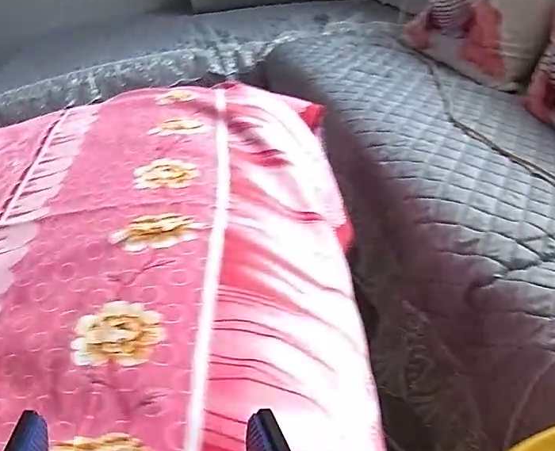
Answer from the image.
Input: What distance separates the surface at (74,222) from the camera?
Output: About 0.329 m.
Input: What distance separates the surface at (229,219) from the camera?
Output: About 0.332 m.
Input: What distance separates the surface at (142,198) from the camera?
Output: About 0.347 m.
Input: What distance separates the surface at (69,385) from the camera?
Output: About 0.208 m.
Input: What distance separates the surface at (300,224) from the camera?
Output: About 0.376 m.
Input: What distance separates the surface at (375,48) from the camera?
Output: About 1.161 m.
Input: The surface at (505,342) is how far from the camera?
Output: About 0.438 m.
